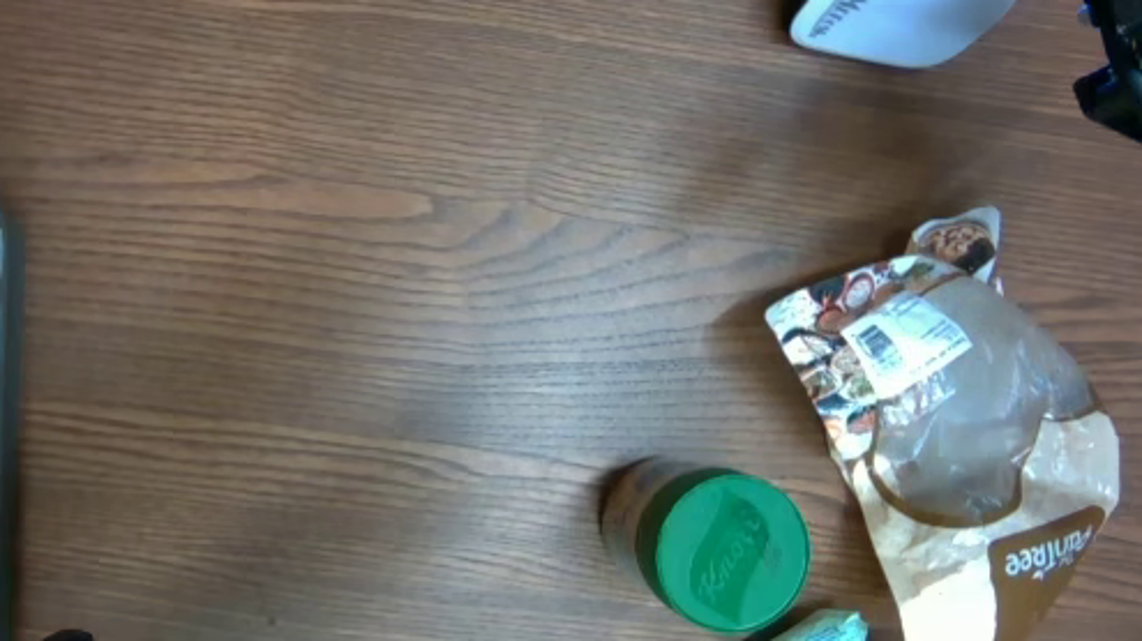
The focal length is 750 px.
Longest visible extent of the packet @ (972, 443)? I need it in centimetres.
18.6
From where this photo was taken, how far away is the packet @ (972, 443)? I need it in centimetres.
35.8
